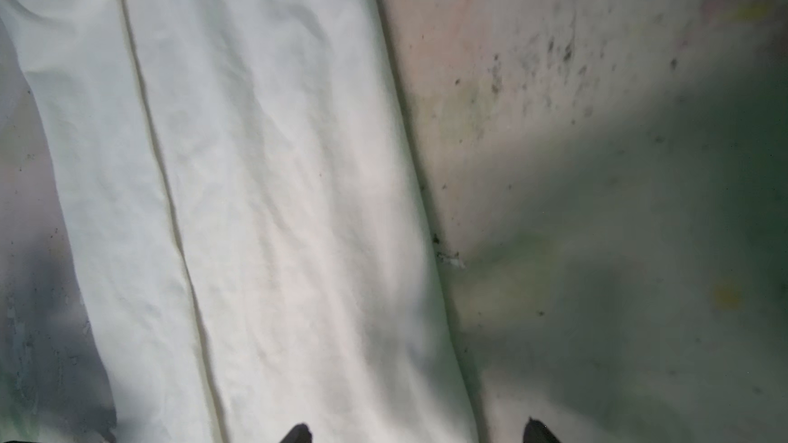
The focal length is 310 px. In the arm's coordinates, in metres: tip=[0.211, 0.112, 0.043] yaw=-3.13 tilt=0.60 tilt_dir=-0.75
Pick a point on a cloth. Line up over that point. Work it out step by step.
Cloth: at (240, 197)
Going straight down, the gripper lands at: (443, 391)
Offset right in the image ≈ -0.107 m
Offset up in the image ≈ 0.076 m
Image right, in the arm's axes = (cos(yaw), sin(yaw)) = (cos(-3.13), sin(-3.13)) = (-1.000, -0.012)
Image up, in the arm's axes = (-sin(yaw), cos(yaw)) = (0.012, -1.000)
Move = offset right × image right + offset up × image up = -0.107 × (-1.000, -0.012) + 0.076 × (0.012, -1.000) = (0.108, -0.075) m
Goal = tip + move = (0.211, 0.112) + (0.108, -0.075) = (0.319, 0.037) m
Distance to move = √(0.108² + (-0.075)²) = 0.131 m
Lined up before moving (within 0.02 m)? 0.131 ≥ 0.02, so no
